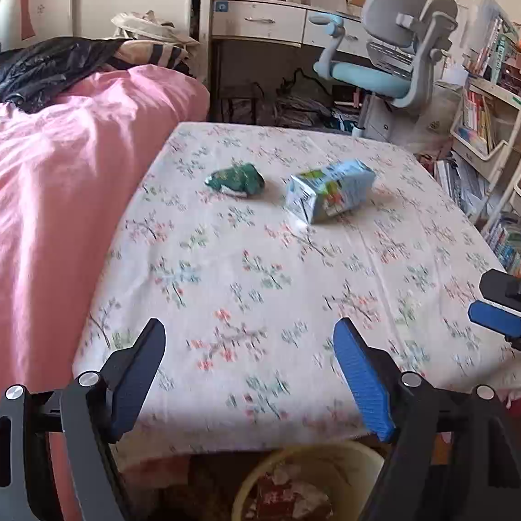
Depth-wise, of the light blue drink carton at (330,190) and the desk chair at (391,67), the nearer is the light blue drink carton.
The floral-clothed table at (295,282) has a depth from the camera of 24.9 centimetres.
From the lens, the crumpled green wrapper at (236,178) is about 32.6 centimetres away.
